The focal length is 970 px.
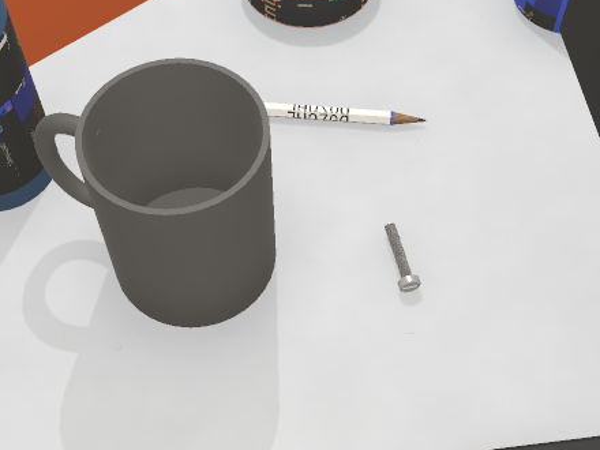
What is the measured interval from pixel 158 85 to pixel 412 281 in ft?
0.529

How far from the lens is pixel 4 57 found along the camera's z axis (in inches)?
17.98

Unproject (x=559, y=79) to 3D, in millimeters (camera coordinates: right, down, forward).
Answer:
(154, -86, 581)

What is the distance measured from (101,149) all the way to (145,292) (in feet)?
0.240

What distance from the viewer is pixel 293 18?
1.944 feet

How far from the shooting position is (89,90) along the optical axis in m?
0.579

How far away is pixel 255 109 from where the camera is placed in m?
0.441

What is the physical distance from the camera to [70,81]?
0.583 metres

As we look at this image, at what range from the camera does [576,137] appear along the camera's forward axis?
1.835 feet

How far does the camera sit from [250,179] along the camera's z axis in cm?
41.4

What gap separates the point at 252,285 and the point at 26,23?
2.161 feet

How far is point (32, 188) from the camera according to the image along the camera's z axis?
1.744 ft

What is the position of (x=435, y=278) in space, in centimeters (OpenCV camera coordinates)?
(7.1, 2.8, 51.2)

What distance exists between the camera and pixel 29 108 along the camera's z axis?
49.5 centimetres

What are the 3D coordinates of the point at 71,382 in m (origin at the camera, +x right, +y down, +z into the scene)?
(-0.113, 0.078, 0.482)
